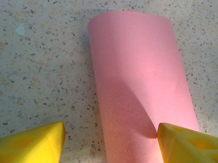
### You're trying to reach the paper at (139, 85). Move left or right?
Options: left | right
right

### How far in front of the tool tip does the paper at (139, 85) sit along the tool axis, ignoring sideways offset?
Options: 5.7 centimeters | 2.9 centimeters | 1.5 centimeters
1.5 centimeters

